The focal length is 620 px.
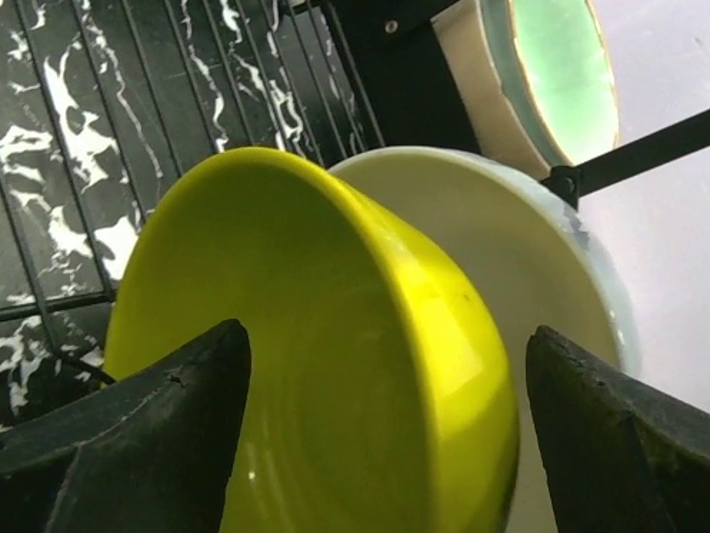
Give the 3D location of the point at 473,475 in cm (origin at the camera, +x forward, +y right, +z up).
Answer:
(9.8, 1.9, -3.4)

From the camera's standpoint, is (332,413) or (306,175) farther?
(332,413)

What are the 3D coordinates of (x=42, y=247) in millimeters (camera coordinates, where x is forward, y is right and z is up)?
(176, -86, 5)

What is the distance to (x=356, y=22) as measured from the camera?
29.0cm

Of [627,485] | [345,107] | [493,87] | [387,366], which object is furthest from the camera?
[345,107]

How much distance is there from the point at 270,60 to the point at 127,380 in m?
0.21

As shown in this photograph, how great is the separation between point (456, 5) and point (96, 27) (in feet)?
0.47

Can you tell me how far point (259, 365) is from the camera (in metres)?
0.17

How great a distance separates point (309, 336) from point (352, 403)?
2.1 centimetres

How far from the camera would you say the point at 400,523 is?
0.14 metres

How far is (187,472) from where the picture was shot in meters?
0.11

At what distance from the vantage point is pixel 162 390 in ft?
0.33

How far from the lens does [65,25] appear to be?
207 mm

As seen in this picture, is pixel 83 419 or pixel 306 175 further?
pixel 306 175

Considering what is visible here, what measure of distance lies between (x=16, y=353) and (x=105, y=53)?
0.359 feet

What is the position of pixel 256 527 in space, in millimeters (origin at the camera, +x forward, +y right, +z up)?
(156, -24, -65)

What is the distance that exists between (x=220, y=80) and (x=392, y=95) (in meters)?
0.08

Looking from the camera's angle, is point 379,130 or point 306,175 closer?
point 306,175

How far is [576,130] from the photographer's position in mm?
291

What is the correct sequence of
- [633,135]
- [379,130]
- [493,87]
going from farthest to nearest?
[633,135] → [379,130] → [493,87]

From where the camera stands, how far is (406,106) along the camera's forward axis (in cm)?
28.2

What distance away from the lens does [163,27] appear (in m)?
0.24

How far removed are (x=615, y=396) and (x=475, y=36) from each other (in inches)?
7.99
